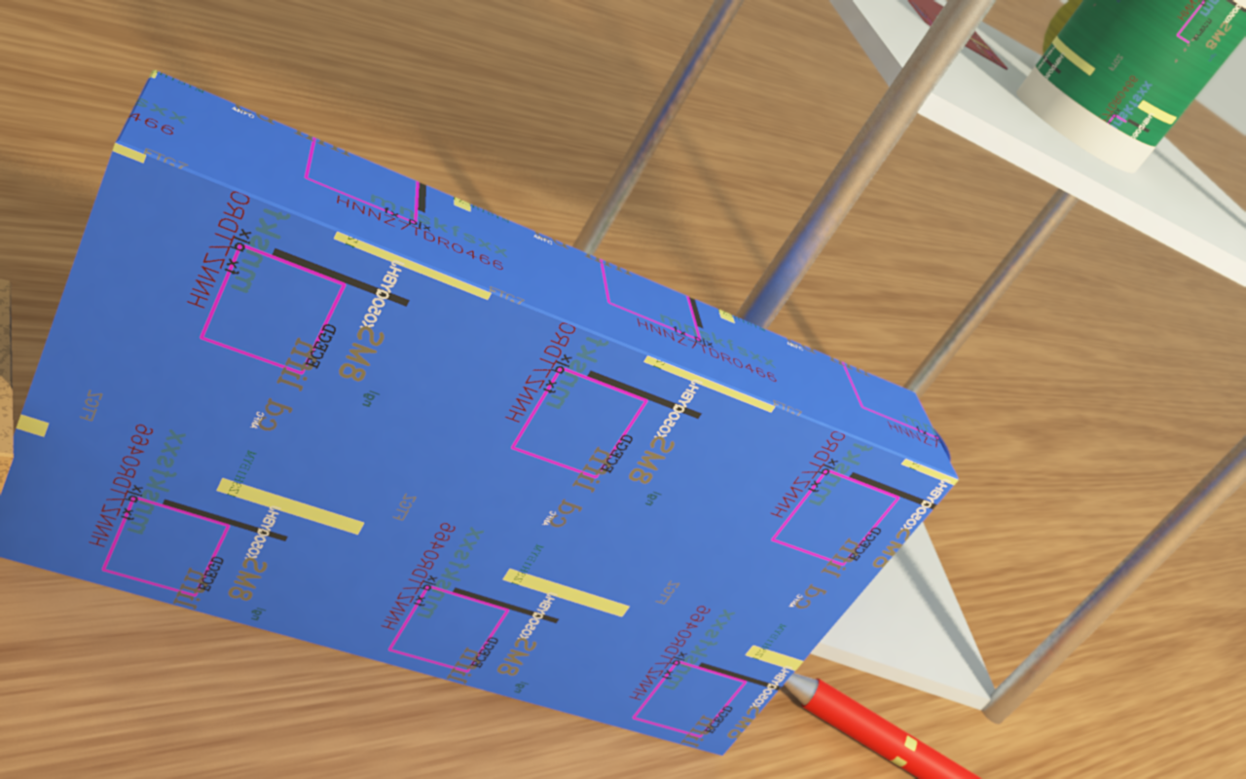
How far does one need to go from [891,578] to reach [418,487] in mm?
394

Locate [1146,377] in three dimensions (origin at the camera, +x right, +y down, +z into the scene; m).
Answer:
(0.598, -0.014, 1.441)

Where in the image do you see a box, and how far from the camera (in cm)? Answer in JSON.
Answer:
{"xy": [445, 437], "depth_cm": 46.3}

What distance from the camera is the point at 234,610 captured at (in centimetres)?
50.1

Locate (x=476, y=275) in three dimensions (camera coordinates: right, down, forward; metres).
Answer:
(-0.050, -0.039, 0.432)

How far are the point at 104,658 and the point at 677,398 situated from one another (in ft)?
0.758

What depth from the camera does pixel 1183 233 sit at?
55.4 centimetres

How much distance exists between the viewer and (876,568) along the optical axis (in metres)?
0.526

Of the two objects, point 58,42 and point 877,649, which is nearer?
point 877,649

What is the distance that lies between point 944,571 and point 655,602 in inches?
14.74

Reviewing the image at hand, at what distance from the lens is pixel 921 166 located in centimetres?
168.2

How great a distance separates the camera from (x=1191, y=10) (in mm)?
550

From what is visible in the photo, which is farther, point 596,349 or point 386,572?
point 386,572

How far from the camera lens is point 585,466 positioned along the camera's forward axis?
0.478m

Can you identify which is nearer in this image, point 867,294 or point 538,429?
point 538,429

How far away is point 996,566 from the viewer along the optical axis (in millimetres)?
882

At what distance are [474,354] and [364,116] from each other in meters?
0.545

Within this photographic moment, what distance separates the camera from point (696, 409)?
467 millimetres
